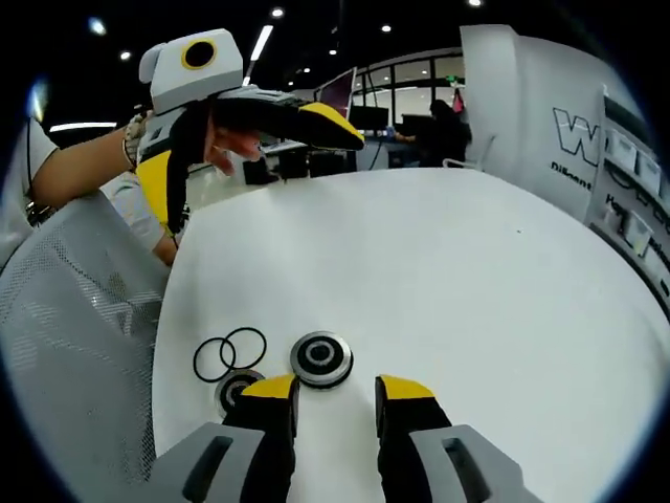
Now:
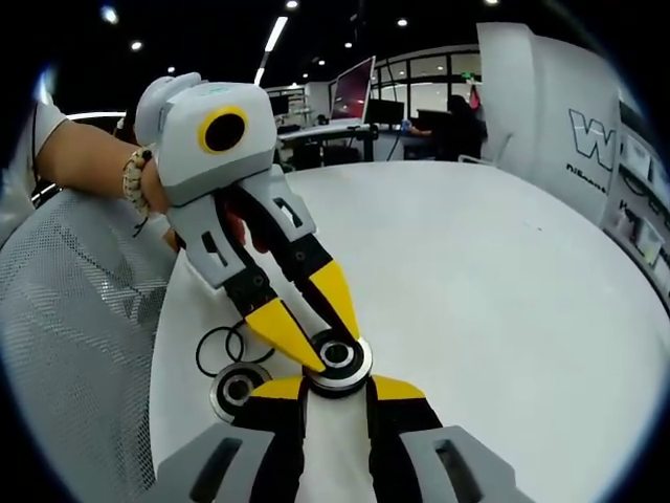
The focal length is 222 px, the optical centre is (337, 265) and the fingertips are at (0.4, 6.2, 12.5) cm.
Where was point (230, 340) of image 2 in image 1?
[224, 349]
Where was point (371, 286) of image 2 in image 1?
[355, 290]
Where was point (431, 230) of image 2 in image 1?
[412, 237]
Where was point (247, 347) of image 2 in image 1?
[239, 354]
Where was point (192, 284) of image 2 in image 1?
[185, 296]
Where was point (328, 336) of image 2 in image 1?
[314, 337]
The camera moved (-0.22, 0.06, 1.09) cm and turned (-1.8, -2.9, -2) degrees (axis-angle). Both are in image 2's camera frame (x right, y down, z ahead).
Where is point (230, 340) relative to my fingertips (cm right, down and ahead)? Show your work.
Match in image 1: (224, 349)
Lens distortion: too large to triangulate
Depth ~ 15.1 cm
Right of the camera ~ -8.3 cm
Down from the camera ~ 5.8 cm
From the fingertips = (right, down, depth) - fingertips = (-8.3, 5.8, 15.1) - (0.4, 6.2, 12.5) = (-8.7, -0.4, 2.6) cm
Would closing now pinch that exact spot? no
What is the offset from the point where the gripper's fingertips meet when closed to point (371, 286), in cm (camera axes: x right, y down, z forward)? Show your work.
Match in image 1: (355, 290)
Lens distortion: small
With the camera's turn undone = (355, 290) rotated by (1.8, 2.9, 2) degrees = (366, 284)
Parallax in x = 366 - 371 = -5 px, too small to triangulate
Depth ~ 19.1 cm
Right of the camera = (x - centre x) * depth / focal length = (371 - 337) * 19.1 / 222 = 2.9 cm
Down from the camera = (y - centre y) * depth / focal length = (286 - 265) * 19.1 / 222 = 1.8 cm
From the fingertips = (right, down, depth) - fingertips = (2.9, 1.8, 19.1) - (0.4, 6.2, 12.5) = (2.5, -4.4, 6.6) cm
Would closing now pinch that exact spot? no
